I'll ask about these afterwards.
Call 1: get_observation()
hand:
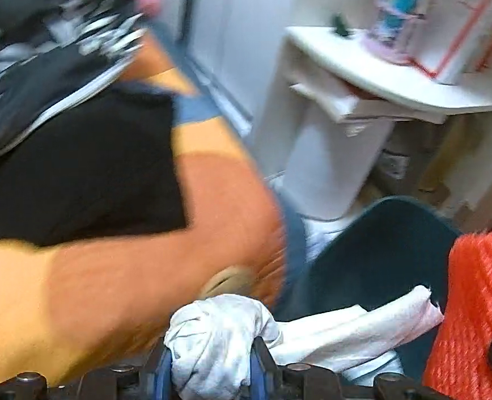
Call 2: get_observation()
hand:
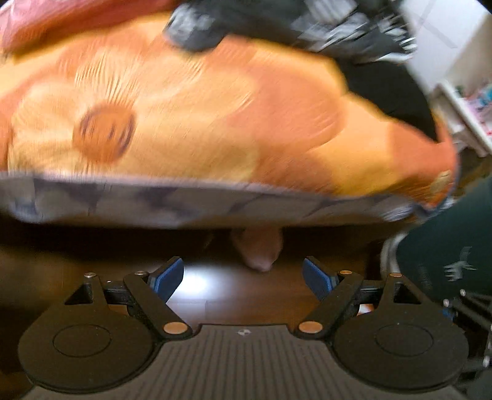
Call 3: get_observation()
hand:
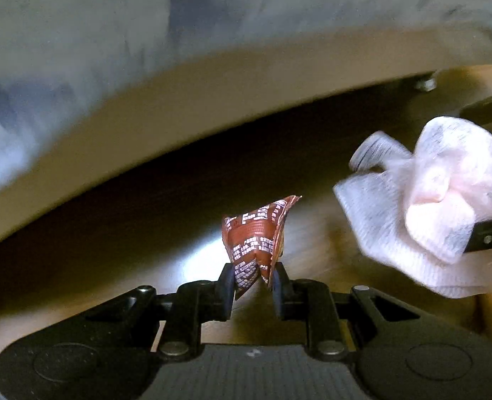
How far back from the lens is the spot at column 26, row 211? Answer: 14.7cm
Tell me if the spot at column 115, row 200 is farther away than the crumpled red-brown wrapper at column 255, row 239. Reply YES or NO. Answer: YES
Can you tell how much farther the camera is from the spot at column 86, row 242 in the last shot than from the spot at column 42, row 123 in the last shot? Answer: 25.3cm
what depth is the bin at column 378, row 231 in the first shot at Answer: 44.5cm
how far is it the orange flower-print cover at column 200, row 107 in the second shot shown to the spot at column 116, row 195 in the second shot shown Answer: 14.4cm
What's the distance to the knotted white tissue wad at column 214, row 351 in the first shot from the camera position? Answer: 12.2cm
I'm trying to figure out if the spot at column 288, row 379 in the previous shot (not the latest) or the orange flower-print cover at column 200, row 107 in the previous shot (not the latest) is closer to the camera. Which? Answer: the spot at column 288, row 379 in the previous shot (not the latest)
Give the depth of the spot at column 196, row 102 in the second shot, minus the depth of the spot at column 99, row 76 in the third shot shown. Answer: 14.3cm
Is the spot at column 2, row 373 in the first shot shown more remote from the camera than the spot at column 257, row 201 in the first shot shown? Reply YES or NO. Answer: NO
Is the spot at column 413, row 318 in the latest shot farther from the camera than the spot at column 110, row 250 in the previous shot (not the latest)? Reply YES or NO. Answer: NO
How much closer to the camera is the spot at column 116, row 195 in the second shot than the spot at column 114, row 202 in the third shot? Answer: 11.0cm
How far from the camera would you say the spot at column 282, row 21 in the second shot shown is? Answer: 30.4cm
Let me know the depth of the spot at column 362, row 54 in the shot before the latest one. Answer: 30.8cm
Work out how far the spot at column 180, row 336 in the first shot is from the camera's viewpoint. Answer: 12.7cm
